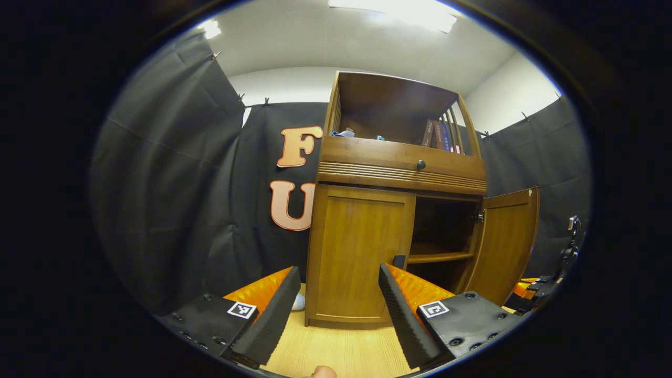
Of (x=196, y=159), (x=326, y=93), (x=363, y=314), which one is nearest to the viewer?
(x=363, y=314)

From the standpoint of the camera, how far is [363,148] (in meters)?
0.446

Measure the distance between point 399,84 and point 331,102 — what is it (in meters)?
0.368

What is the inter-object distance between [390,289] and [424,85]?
0.849 meters

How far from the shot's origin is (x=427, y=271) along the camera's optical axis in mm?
687

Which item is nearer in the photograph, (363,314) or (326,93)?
(363,314)

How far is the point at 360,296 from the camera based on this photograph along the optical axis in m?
0.410

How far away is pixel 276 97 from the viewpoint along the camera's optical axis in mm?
1216

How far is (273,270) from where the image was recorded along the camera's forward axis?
958 mm

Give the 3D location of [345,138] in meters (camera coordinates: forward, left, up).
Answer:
(0.457, -0.028, 0.172)

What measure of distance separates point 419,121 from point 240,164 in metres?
1.145

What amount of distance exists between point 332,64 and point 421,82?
74.48 inches

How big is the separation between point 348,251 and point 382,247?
0.097m

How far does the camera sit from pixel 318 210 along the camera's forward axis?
1.455 feet

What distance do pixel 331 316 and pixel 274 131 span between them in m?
1.191

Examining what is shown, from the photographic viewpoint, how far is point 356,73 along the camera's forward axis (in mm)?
566

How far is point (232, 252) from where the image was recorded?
83.0 centimetres

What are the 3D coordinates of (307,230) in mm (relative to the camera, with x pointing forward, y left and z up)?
(937, 158, -255)

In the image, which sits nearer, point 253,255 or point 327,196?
point 327,196

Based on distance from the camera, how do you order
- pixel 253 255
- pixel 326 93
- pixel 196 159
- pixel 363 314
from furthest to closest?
pixel 326 93, pixel 253 255, pixel 196 159, pixel 363 314

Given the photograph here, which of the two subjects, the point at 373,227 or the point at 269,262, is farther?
the point at 269,262

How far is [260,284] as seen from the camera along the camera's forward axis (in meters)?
0.102

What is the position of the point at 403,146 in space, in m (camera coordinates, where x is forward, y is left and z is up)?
(0.438, -0.196, 0.149)
